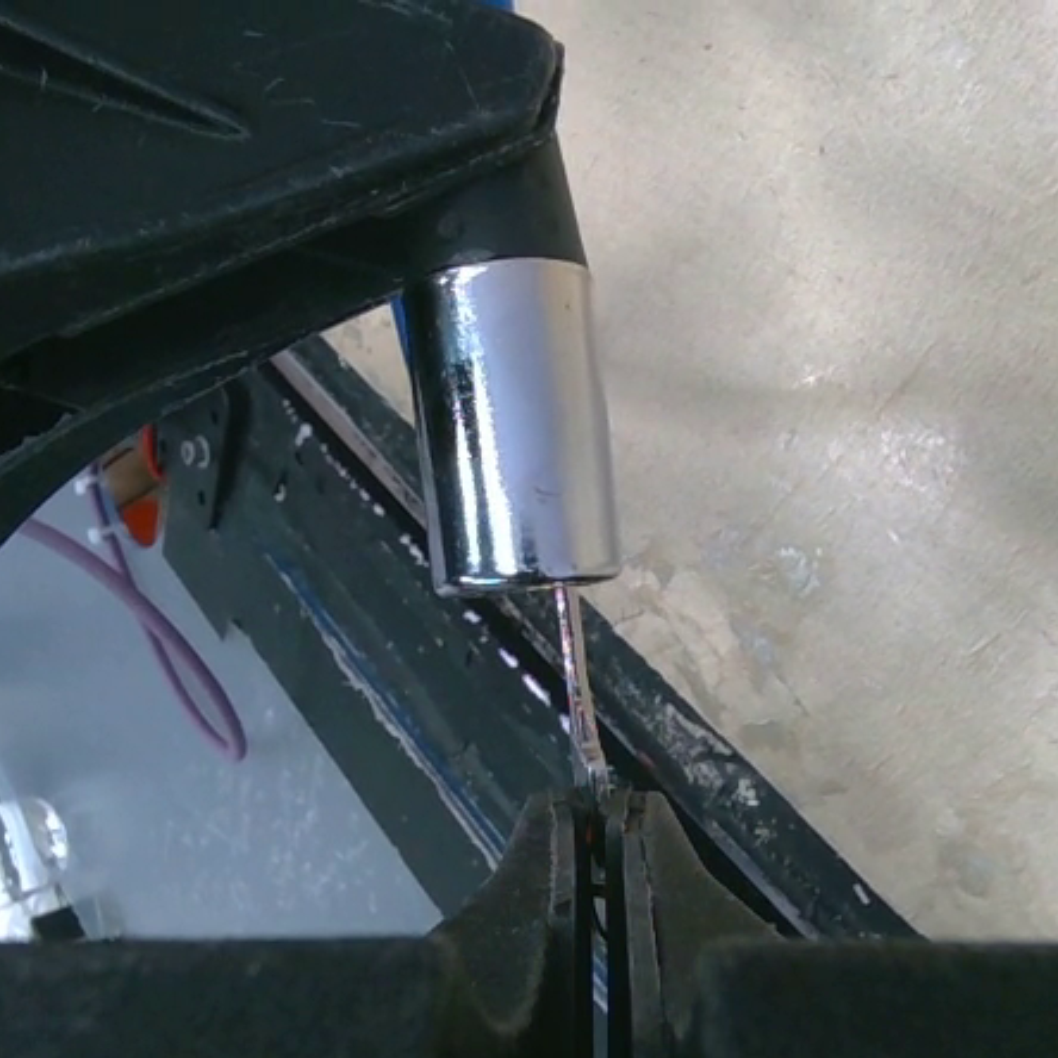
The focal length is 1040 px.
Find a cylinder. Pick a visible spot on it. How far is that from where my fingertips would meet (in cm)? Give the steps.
Where the fingertips would meet: pixel (606, 769), depth ≈ 14.8 cm
Cylinder: pixel (499, 320), depth ≈ 12.5 cm
Ahead = object depth − fingertip depth = 12.5 − 14.8 = -2.3 cm
Right of the fingertips ≈ -1.3 cm
Down from the fingertips ≈ -5.8 cm
Distance = √(ahead² + right² + down²) = √((-2.3)² + (-1.3)² + (-5.8)²) = 6.4 cm
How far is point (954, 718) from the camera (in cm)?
22.0
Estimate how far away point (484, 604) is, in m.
0.335
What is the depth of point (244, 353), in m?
0.145
